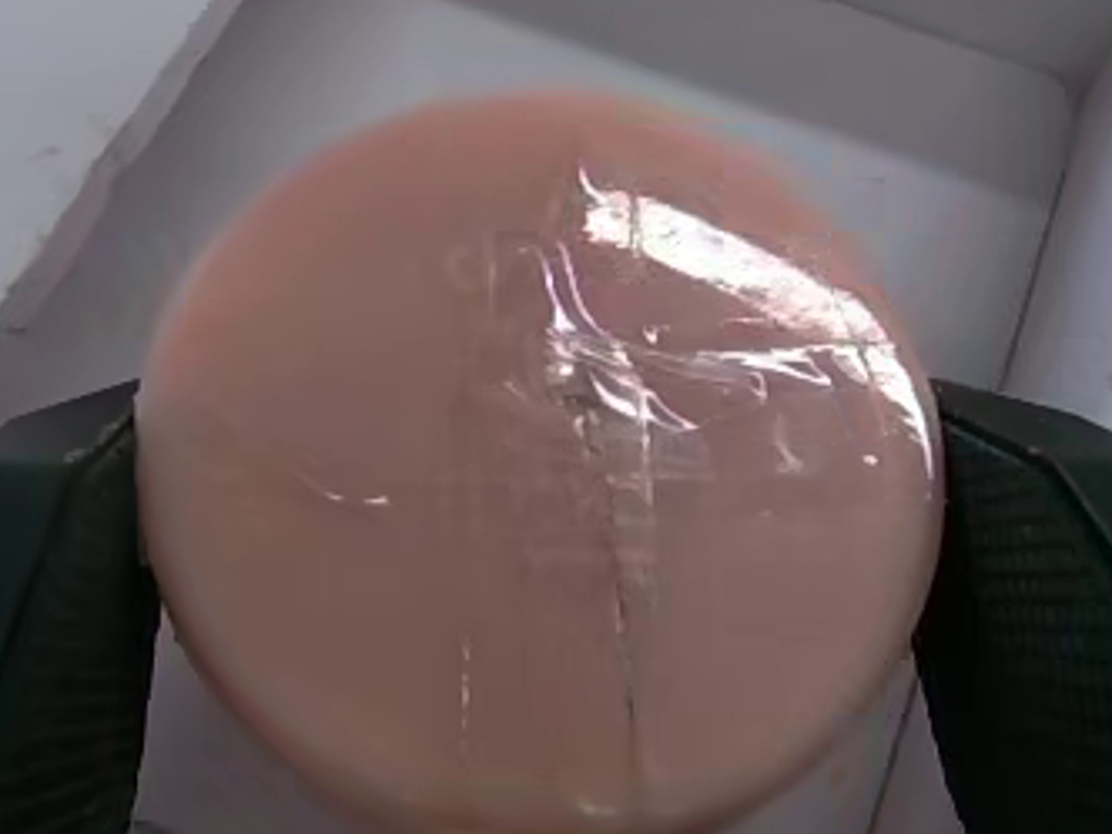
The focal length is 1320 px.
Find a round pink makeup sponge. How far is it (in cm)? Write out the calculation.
Location: (540, 437)
Opposite edges: (261, 197), (815, 751)
Apparent span = √((815 − 261)² + (751 − 197)²) = 783 px
True span ≈ 4.9 cm
Depth = focal length × true span ÷ apparent span = 1320 × 4.9 ÷ 783 = 8.3 cm
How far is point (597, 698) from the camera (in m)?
0.075
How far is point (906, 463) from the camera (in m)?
0.080
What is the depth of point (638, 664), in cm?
7.5
